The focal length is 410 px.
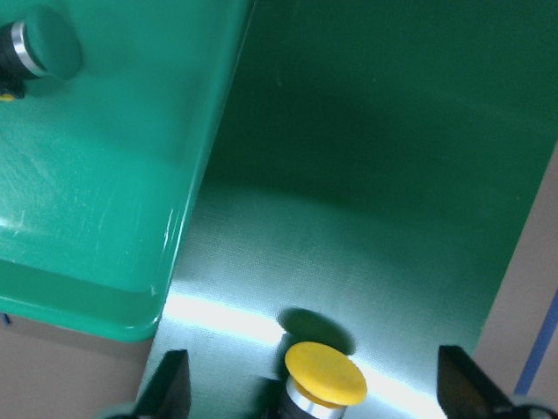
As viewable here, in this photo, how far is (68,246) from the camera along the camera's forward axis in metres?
0.252

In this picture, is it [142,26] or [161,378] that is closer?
[161,378]

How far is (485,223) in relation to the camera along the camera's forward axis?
19.1 centimetres

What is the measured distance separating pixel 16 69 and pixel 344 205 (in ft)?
0.595

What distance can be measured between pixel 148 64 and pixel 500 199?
0.661ft

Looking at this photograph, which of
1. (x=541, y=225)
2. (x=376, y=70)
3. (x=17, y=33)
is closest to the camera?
(x=376, y=70)

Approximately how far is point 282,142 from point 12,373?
0.236 meters

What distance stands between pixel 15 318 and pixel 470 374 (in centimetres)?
26.5

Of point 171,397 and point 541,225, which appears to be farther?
point 541,225

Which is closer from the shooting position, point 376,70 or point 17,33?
point 376,70

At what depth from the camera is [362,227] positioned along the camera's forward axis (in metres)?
0.191

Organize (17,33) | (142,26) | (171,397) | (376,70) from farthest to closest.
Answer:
(142,26)
(17,33)
(376,70)
(171,397)

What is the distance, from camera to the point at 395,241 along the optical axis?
0.192 meters

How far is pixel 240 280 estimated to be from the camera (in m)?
0.194

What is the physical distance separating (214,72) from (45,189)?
12.6 centimetres

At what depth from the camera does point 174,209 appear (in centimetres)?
24.9

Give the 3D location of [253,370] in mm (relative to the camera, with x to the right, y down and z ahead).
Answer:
(-12, 78, 200)

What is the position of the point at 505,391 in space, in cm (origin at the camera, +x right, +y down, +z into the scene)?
(15.6, 12.5, 28.0)

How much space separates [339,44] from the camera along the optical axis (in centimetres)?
18.1

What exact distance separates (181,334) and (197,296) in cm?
2.0

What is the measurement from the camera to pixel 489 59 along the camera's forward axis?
182 mm

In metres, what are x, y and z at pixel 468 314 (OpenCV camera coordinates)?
(0.091, 0.051, 0.196)

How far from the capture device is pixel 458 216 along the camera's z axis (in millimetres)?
191
